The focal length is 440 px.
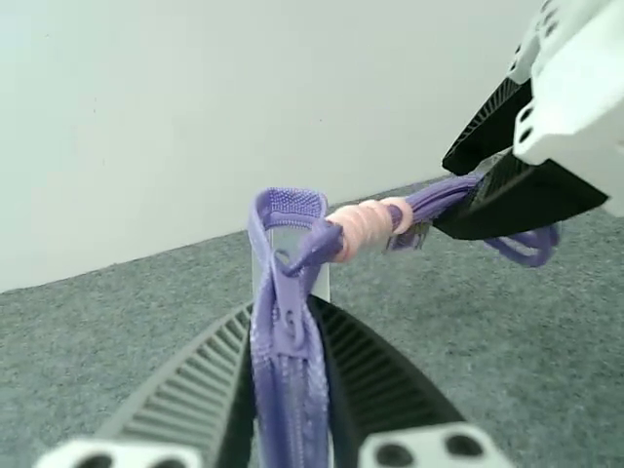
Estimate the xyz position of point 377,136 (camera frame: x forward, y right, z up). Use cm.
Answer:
(63.2, 9.7, 14.1)

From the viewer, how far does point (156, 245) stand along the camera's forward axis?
540 mm

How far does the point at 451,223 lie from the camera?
7.04 inches

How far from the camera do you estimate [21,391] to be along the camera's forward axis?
366mm

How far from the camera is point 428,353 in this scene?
389mm

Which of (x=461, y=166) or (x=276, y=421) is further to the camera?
(x=461, y=166)

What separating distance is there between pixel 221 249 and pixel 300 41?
0.27 metres

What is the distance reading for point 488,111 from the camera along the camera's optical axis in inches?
7.92

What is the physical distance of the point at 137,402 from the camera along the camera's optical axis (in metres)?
0.09

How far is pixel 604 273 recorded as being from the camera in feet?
1.56

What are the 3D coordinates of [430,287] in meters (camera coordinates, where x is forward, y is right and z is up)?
(0.468, 0.128, -0.056)

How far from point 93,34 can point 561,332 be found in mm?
519

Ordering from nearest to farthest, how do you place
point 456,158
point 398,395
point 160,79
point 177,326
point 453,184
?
point 398,395 → point 453,184 → point 456,158 → point 177,326 → point 160,79

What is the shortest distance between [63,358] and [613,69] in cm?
44.0

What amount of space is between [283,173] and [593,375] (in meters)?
0.40

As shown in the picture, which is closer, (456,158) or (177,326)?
(456,158)

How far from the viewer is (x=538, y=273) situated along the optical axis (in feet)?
1.58

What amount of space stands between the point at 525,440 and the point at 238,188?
0.40 meters

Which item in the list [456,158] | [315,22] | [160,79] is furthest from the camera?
[315,22]

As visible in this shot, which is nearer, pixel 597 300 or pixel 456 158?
pixel 456 158

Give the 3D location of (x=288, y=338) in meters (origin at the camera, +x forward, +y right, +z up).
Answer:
(0.109, -0.005, -0.026)

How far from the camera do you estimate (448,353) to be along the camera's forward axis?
1.272ft

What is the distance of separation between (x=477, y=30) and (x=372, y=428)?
685 mm
